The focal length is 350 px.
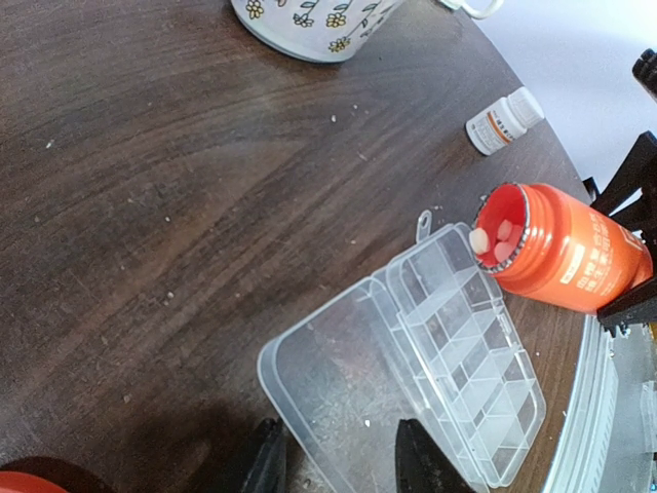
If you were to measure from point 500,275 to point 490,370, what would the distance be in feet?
0.189

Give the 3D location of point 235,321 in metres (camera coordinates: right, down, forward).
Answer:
(-0.034, 0.021, 0.109)

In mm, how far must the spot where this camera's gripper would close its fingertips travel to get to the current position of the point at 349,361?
37

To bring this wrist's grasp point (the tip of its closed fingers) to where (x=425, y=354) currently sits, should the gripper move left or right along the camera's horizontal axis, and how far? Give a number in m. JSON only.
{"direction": "right", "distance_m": 0.037}

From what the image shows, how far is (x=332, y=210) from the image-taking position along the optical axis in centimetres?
14.7

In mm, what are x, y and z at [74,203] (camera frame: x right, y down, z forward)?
(-85, -17, 89)

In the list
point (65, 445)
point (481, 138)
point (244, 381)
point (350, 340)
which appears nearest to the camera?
point (65, 445)

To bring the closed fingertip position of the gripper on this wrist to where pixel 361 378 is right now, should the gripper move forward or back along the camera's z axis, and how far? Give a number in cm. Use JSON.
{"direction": "forward", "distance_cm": 3.4}

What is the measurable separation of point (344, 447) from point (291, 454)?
0.021 meters

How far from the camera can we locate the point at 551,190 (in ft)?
0.422

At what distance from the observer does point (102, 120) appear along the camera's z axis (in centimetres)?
10.1

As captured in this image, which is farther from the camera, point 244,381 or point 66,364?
point 244,381

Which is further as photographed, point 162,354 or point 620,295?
point 620,295

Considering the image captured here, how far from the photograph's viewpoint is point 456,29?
13.91 inches

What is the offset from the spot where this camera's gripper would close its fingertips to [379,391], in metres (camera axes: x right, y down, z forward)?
(0.016, 0.001, 0.037)

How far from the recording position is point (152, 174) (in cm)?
10.8

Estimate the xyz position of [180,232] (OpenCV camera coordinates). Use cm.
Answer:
(-5.3, -0.8, 10.8)

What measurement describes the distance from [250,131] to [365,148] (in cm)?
6.3

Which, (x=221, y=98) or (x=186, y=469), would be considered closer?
(x=186, y=469)

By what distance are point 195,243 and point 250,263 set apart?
21 mm

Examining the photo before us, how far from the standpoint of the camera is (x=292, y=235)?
132 millimetres

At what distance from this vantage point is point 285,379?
0.112 m

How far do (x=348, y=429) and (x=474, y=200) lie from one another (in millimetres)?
168

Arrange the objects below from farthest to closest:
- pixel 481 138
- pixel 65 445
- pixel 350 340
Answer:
1. pixel 481 138
2. pixel 350 340
3. pixel 65 445

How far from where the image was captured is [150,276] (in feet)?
0.322

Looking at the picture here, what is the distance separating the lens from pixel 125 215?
0.099 metres
